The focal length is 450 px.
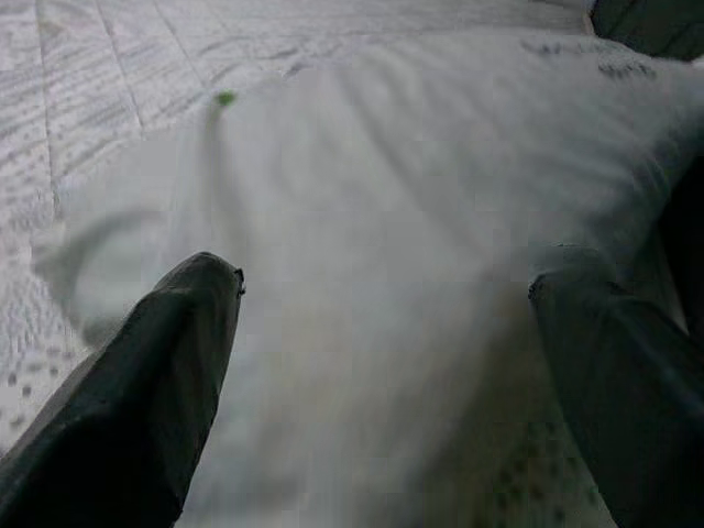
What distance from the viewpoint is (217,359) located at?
0.08 metres

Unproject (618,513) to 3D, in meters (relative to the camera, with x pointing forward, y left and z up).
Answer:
(0.073, -0.044, -0.041)

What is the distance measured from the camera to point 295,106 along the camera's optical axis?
0.29m

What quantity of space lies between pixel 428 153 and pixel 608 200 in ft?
0.32

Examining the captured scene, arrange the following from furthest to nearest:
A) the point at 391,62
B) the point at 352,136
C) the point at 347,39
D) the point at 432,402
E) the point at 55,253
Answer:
the point at 347,39 → the point at 391,62 → the point at 55,253 → the point at 352,136 → the point at 432,402

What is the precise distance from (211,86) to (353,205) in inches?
20.50

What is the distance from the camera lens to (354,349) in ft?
0.59

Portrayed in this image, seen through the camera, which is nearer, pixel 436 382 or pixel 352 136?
pixel 436 382

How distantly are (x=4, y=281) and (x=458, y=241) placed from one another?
0.36 m

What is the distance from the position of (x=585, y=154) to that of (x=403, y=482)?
0.20 metres

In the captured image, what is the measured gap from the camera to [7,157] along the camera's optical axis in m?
0.47

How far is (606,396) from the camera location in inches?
2.92

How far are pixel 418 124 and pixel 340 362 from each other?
16.3 cm

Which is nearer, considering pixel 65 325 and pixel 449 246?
pixel 449 246

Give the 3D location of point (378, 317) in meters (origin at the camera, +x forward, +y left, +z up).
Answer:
(0.183, -0.011, -0.023)

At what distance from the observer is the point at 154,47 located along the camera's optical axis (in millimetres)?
729

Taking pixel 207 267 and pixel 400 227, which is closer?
pixel 207 267

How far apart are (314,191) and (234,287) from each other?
0.14 meters

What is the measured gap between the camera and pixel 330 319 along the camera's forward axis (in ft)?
0.63

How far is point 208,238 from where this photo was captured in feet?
0.73

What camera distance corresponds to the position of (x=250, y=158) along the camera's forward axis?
25.4 cm

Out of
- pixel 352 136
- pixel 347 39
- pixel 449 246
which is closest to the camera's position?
pixel 449 246

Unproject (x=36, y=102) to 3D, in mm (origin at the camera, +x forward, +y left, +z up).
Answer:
(561, 400, 202)
